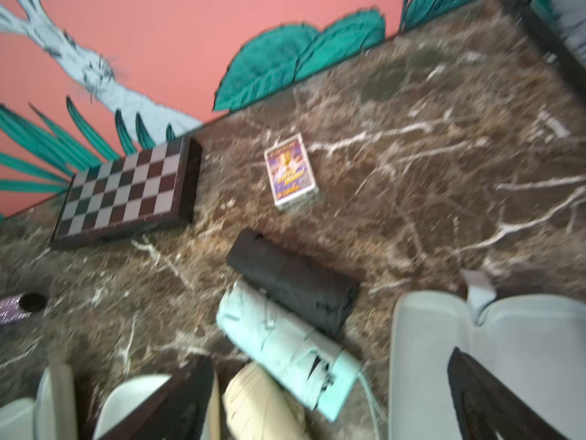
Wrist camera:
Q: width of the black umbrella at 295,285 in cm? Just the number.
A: 5.7
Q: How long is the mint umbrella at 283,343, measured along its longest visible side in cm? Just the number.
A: 16.4
